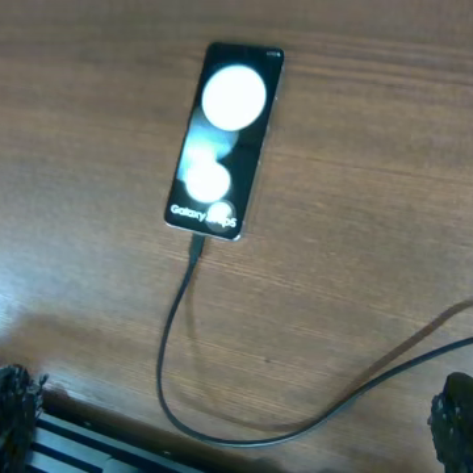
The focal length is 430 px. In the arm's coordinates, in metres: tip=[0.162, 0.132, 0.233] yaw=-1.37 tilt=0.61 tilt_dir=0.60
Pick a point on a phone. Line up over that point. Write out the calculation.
Phone: pixel (209, 196)
Where the gripper would land: (324, 320)
Error right in the image ≈ -0.091 m
Error up in the image ≈ 0.100 m
Image right, in the arm's axes = (cos(yaw), sin(yaw)) = (cos(-1.37), sin(-1.37)) = (0.199, -0.980)
Image up, in the arm's axes = (-sin(yaw), cos(yaw)) = (0.980, 0.199)
Move = error right · image right + error up · image up = -0.091 · (0.199, -0.980) + 0.100 · (0.980, 0.199) = (0.080, 0.109) m
Target = tip + move = (0.162, 0.132) + (0.080, 0.109) = (0.242, 0.241) m
Length of the move = √(0.080² + 0.109²) = 0.135 m
Already lined up (within 0.02 m)? 0.135 ≥ 0.02, so no
